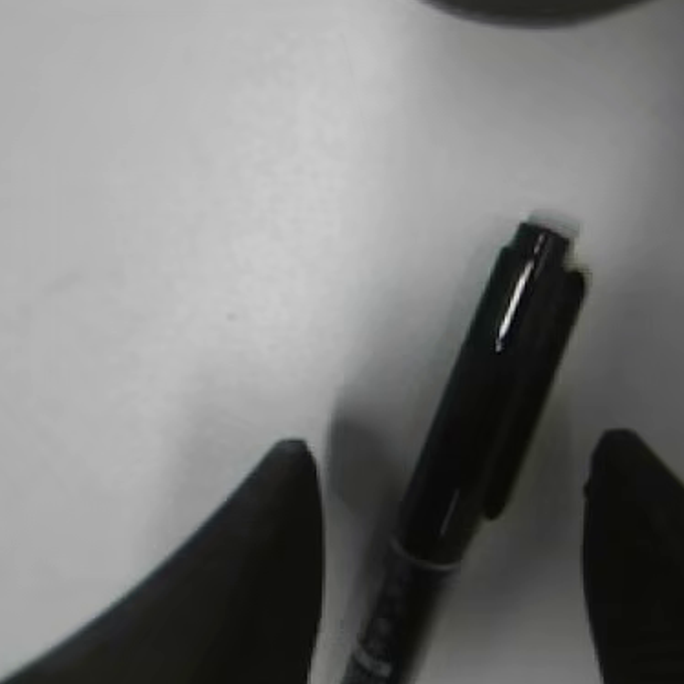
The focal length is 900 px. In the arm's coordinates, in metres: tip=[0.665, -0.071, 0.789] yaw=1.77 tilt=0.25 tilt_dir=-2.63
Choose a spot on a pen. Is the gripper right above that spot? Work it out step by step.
Pen: at (458, 465)
Going straight down, the gripper lands at: (457, 498)
Error right in the picture ≈ 0.000 m
Error up in the picture ≈ 0.004 m
Picture right, in the arm's axes = (cos(yaw), sin(yaw)) = (cos(1.77), sin(1.77)) = (-0.198, 0.980)
Picture up, in the arm's axes = (-sin(yaw), cos(yaw)) = (-0.980, -0.198)
Move = error right × picture right + error up × picture up = 0.000 × (-0.198, 0.980) + 0.004 × (-0.980, -0.198) = (-0.004, -0.001) m
Target = tip + move = (0.665, -0.071) + (-0.004, -0.001) = (0.661, -0.072) m
Distance to move = √((-0.004)² + (-0.001)²) = 0.004 m
Lined up (within 0.02 m)? 0.004 < 0.02, so yes
